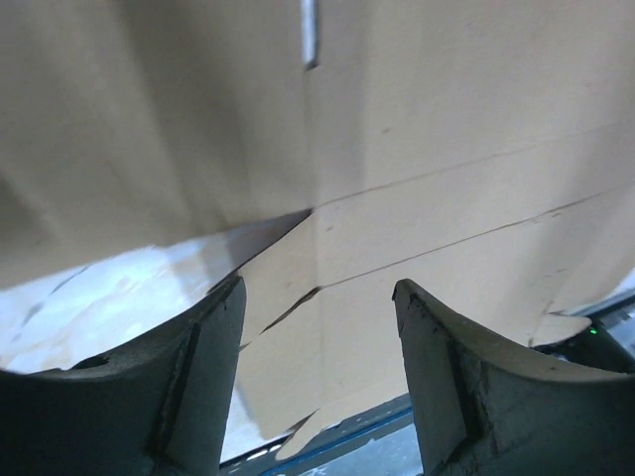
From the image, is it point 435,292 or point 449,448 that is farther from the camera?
point 435,292

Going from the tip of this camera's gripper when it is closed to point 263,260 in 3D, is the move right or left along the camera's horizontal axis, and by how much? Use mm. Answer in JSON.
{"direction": "left", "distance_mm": 28}

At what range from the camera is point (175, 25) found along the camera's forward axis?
4.00 inches

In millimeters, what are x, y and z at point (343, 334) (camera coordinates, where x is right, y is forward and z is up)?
(14, 262, -65)

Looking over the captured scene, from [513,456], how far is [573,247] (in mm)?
302

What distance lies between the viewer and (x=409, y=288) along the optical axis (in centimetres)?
13.4

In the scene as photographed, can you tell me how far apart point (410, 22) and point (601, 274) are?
0.378 metres

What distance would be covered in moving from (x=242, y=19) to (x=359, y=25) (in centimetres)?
3.7

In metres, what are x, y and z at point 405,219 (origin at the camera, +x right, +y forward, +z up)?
(0.042, 0.199, 0.010)

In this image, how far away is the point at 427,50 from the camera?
0.135 meters

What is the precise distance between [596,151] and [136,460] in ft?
0.868

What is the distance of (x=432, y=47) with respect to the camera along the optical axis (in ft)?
0.444

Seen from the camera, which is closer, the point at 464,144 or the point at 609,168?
the point at 464,144

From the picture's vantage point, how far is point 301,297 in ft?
0.693

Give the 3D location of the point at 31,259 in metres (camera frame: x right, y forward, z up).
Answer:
(-0.101, 0.133, -0.007)

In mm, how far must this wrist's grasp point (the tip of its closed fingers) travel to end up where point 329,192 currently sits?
42

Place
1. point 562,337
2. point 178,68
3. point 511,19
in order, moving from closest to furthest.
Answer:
1. point 178,68
2. point 511,19
3. point 562,337

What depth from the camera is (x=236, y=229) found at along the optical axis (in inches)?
6.30

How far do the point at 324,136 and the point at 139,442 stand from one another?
113 mm

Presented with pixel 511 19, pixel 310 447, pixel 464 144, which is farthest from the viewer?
pixel 310 447

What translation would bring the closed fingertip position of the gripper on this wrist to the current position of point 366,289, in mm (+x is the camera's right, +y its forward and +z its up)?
(25, 83, -11)

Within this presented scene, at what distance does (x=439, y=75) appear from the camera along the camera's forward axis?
145 millimetres

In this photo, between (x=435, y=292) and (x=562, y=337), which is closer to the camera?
(x=435, y=292)

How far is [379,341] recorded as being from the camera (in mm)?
292

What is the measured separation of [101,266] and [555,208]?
0.263 m

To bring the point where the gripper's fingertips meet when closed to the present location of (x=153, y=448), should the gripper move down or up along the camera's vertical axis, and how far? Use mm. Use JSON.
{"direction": "down", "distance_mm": 20}

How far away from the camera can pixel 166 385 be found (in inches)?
2.97
